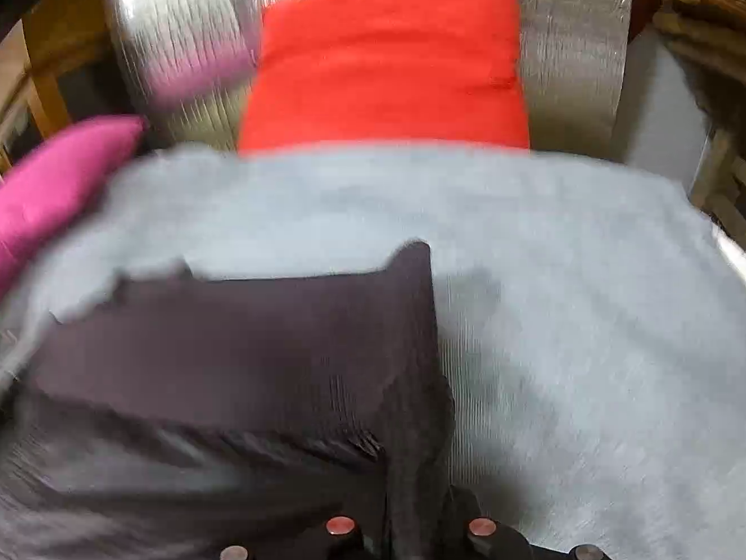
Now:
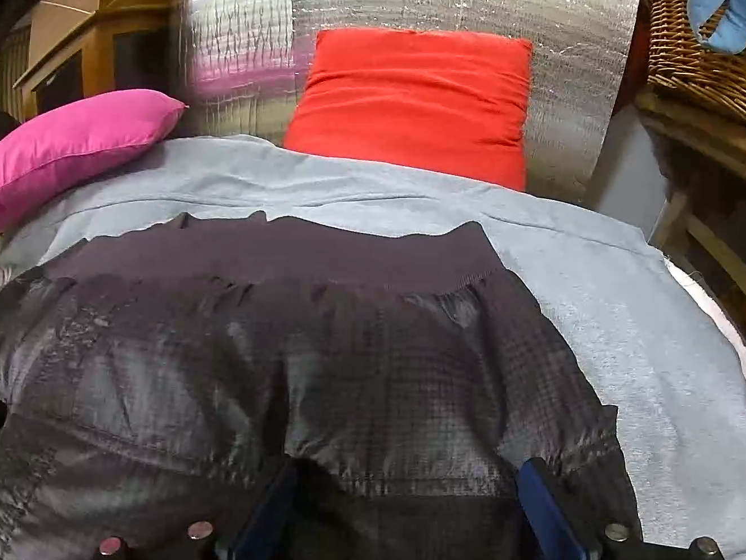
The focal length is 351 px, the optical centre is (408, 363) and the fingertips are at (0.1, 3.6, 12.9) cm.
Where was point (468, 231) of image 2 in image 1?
[404, 263]
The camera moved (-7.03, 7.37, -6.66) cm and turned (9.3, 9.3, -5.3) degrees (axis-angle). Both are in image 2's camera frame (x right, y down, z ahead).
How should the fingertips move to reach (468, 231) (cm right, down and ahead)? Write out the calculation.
Same point in image 1: (404, 263)
Lens distortion: small
With the camera's turn undone = (404, 263) rotated by (-9.3, -9.3, 5.3) degrees = (354, 319)
Disparity in x = 354 - 468 = -114 px
Pixels from centre = 354 - 408 = -54 px
Depth = (focal length · move right - pixels from centre · move ahead) / disparity = (351 · (-7.03) - (-54) · (-6.66)) / (-114) = (-2467.53 - 359.64) / (-114) = -2827.17 / (-114) = 24.8 cm
Right of the camera ≈ 4.5 cm
Down from the camera ≈ -9.9 cm
Offset = (right, down, depth) - fingertips = (4.5, -9.9, 24.8) - (0.1, 3.6, 12.9) = (4.4, -13.5, 11.9) cm
Between the fingers? no
